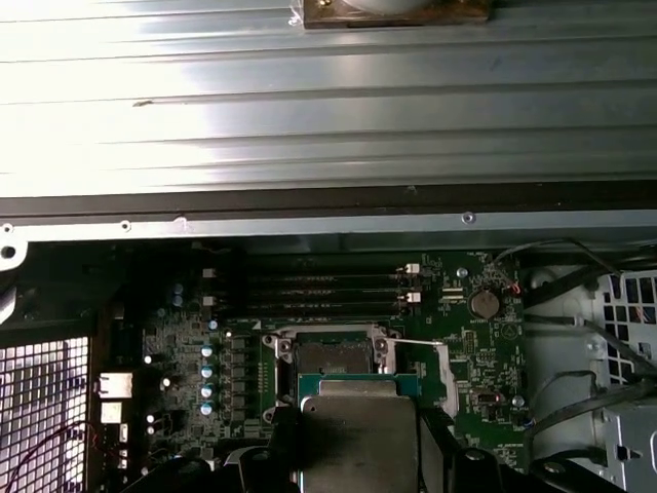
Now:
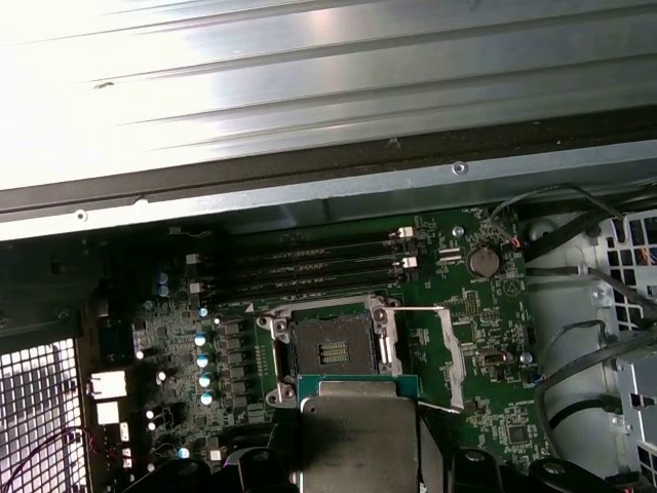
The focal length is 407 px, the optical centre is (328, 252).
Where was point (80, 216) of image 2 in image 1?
[124, 226]
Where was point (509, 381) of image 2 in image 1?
[500, 422]
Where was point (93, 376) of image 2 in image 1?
[102, 375]
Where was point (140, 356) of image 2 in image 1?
[147, 361]
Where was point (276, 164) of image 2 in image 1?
[305, 198]
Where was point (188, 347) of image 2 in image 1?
[194, 357]
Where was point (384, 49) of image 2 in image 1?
[407, 96]
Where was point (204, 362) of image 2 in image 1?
[208, 372]
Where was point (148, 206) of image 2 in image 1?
[185, 224]
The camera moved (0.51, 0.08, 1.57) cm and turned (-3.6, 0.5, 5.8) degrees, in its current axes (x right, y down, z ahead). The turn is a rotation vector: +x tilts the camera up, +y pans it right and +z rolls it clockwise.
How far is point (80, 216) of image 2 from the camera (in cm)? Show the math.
In image 1: (124, 226)
Lens distortion: small
With the camera's turn undone = (124, 226) rotated by (3.6, -0.5, -5.8) degrees = (116, 221)
Parallax in x = 116 - 80 = 36 px
Pixels from centre = 116 - 328 = -212 px
Depth = (focal length * move right - pixels from centre * move ahead) / parallax = (407 * 0.51 - (-212) * 1.57) / 36 = (207.57 - (-332.84)) / 36 = 540.41 / 36 = 15.0 cm
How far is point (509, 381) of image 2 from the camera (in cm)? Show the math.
In image 1: (500, 422)
Lens distortion: small
With the camera's turn undone = (500, 422) rotated by (3.6, -0.5, -5.8) degrees = (507, 375)
Parallax in y = 375 - 381 = -6 px, too small to triangulate
Depth by eye ≈ 28.4 cm
